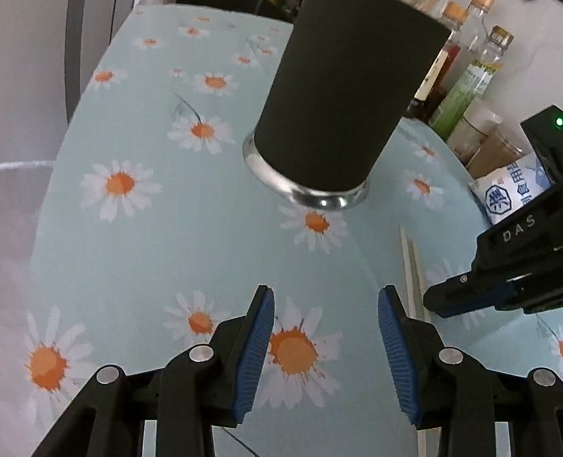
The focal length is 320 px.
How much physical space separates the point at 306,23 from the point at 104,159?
176mm

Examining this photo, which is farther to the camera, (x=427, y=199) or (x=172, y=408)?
(x=427, y=199)

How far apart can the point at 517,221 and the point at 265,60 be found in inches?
16.65

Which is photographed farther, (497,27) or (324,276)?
(497,27)

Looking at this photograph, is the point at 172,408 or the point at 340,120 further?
the point at 340,120

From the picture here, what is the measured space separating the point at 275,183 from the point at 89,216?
141mm

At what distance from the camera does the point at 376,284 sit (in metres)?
0.216

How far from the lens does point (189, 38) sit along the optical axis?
0.425m

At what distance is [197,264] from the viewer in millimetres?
188

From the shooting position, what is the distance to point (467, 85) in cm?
37.4

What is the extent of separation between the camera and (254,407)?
0.141 metres

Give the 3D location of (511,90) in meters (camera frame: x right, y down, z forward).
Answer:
(0.335, -0.207, 0.354)

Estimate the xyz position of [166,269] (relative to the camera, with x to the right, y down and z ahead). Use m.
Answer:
(-0.068, 0.024, 0.179)

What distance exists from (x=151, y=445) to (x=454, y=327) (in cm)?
21.3

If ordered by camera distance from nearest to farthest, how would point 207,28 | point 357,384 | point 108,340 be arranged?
point 108,340
point 357,384
point 207,28

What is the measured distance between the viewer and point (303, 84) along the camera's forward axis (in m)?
0.199

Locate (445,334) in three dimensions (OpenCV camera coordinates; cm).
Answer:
(11.5, 7.8, 20.1)

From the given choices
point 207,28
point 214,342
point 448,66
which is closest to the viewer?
point 214,342

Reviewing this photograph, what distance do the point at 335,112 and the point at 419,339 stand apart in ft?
0.525

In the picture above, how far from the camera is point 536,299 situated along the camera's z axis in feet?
0.531

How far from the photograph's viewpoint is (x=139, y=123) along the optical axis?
0.256 meters

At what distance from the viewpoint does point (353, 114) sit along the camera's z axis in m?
0.199

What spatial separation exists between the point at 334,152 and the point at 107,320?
0.599 ft
